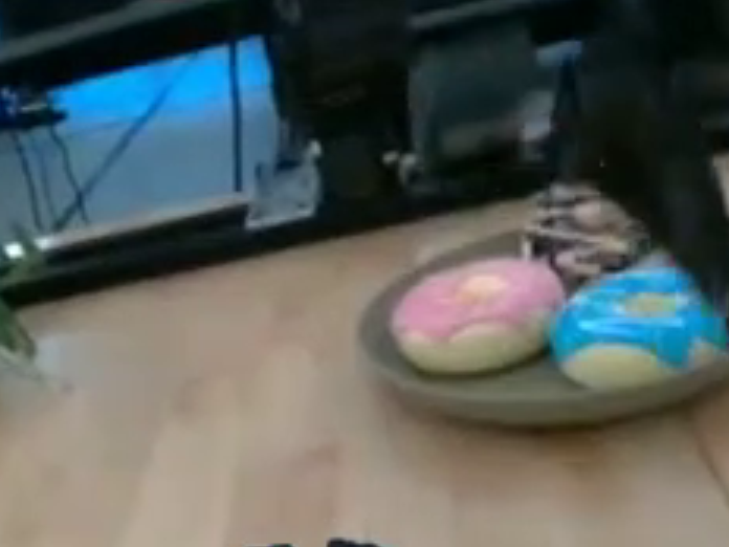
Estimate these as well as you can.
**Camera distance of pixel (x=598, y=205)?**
About 54.7 centimetres from the camera.

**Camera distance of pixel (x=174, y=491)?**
About 45.4 centimetres from the camera.

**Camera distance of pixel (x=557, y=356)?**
About 46.1 centimetres from the camera.

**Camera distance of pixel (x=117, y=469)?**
About 48.4 centimetres from the camera.

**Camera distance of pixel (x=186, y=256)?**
About 73.1 centimetres from the camera.

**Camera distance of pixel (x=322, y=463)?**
About 45.3 centimetres from the camera.

